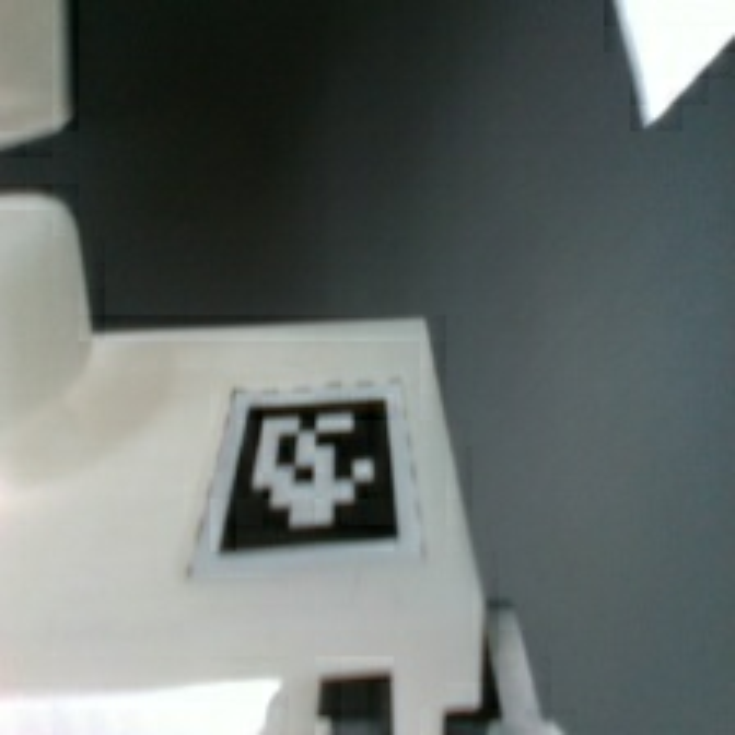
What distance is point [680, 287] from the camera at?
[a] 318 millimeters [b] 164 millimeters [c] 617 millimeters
[b] 164 millimeters
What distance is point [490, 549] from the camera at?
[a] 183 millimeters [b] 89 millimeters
[a] 183 millimeters
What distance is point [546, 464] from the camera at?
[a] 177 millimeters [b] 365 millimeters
[a] 177 millimeters
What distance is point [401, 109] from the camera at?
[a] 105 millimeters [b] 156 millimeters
[b] 156 millimeters
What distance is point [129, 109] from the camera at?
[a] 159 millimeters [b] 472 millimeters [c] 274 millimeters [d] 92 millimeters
[a] 159 millimeters
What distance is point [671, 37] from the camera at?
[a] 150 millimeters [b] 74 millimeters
[a] 150 millimeters
